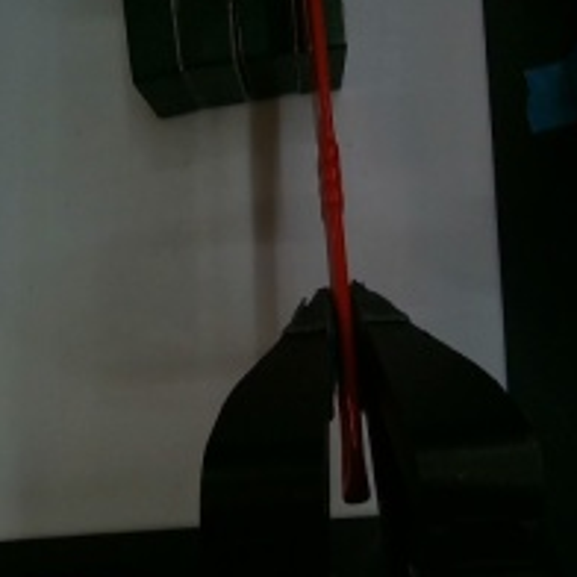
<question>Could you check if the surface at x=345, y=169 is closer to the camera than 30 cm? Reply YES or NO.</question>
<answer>YES</answer>
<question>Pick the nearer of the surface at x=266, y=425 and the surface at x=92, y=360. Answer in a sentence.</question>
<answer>Measured from the camera, the closer of the surface at x=266, y=425 and the surface at x=92, y=360 is the surface at x=266, y=425.</answer>
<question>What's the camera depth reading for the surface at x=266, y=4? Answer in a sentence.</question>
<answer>From the lens, the surface at x=266, y=4 is about 17.2 cm away.</answer>
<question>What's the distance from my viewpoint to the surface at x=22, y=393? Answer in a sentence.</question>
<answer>The surface at x=22, y=393 appears at a camera distance of 21.4 cm.</answer>
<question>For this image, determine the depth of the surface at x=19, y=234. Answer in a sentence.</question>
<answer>The depth at the surface at x=19, y=234 is 21.4 cm.</answer>
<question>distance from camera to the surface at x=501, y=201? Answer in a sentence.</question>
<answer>Relative to the camera, the surface at x=501, y=201 sits at a depth of 20.5 cm.</answer>
